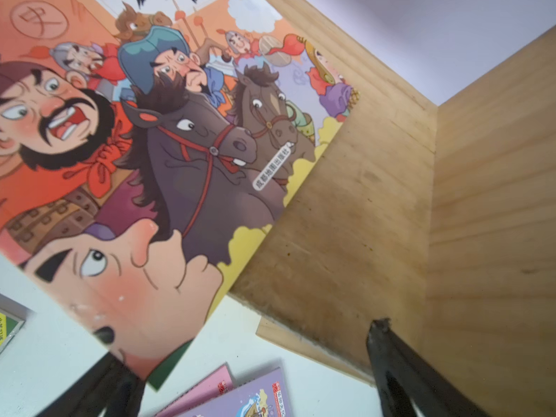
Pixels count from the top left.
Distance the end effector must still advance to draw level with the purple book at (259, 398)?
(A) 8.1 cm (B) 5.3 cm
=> A
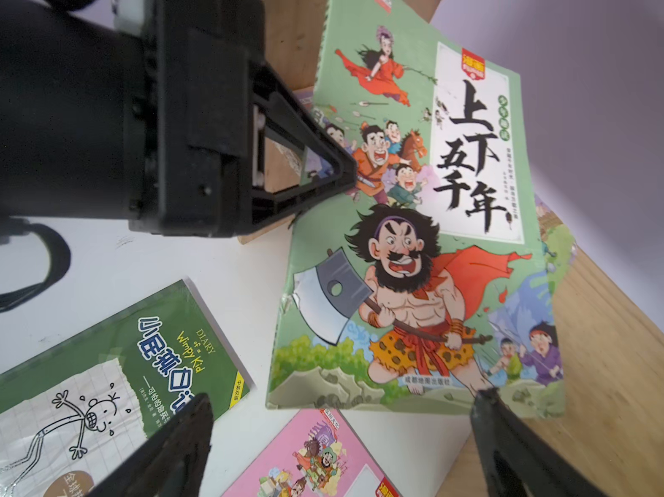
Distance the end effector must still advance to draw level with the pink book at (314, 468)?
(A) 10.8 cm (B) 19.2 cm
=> A
